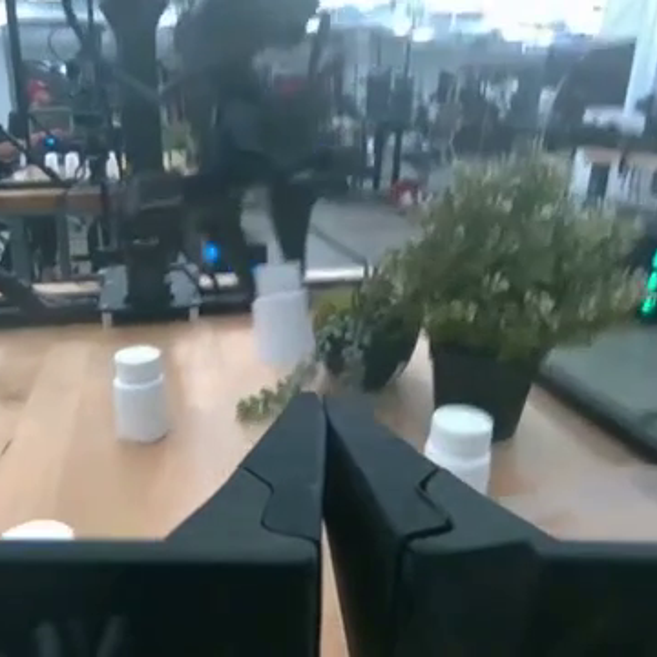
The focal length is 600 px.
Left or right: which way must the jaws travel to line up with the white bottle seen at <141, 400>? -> left
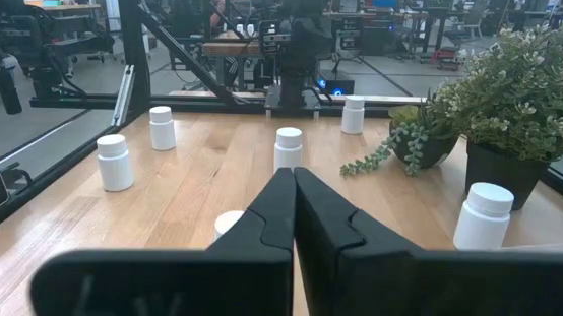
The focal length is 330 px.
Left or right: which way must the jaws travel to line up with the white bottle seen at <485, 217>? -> right
